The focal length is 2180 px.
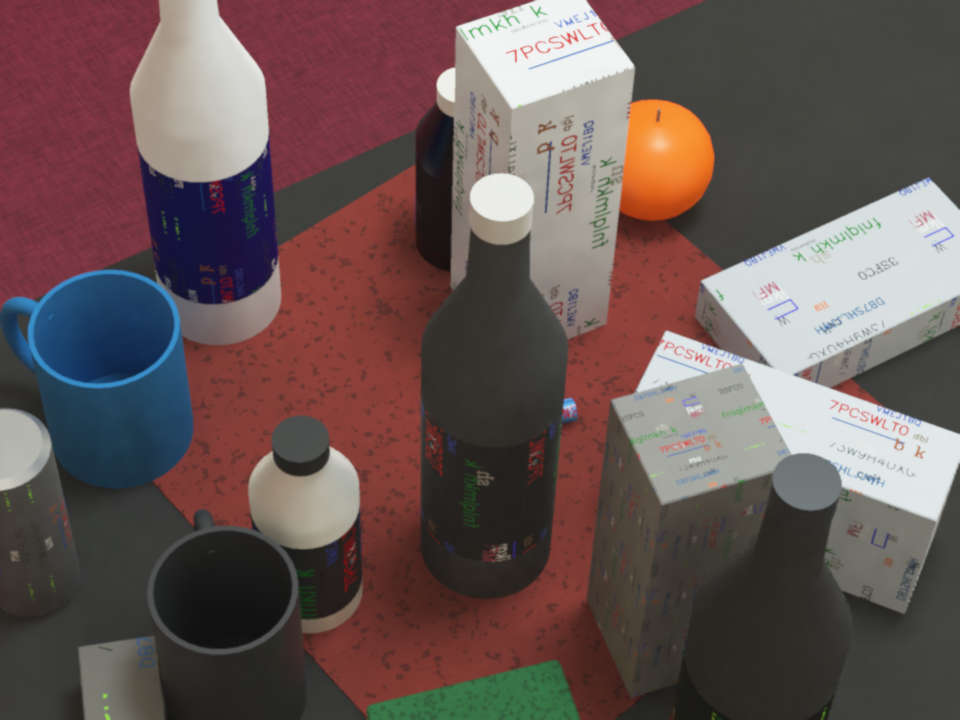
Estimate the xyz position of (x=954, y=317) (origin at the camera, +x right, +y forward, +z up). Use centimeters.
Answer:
(29.7, 136.5, 2.7)

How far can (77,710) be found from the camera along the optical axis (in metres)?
1.199

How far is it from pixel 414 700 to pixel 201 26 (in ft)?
1.245

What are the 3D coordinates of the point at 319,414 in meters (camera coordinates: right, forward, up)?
(-0.097, 1.324, -0.033)

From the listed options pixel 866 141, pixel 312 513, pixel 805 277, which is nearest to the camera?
pixel 312 513

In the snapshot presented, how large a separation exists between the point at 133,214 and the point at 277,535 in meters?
1.289

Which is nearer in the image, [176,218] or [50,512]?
[50,512]

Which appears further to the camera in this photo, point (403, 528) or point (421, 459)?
point (403, 528)

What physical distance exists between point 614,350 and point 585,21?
23.6 cm

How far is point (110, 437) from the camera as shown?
4.090ft

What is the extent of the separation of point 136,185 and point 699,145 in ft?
3.799

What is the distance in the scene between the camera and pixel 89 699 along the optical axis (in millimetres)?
1158

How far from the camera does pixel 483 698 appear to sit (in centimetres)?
117.1

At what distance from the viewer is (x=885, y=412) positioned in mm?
1213

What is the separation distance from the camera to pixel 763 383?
1223 millimetres

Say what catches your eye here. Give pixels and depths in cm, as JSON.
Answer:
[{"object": "mug", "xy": [108, 348], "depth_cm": 131.3}]

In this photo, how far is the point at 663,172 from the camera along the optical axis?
1372 millimetres

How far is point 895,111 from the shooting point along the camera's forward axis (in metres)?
1.494
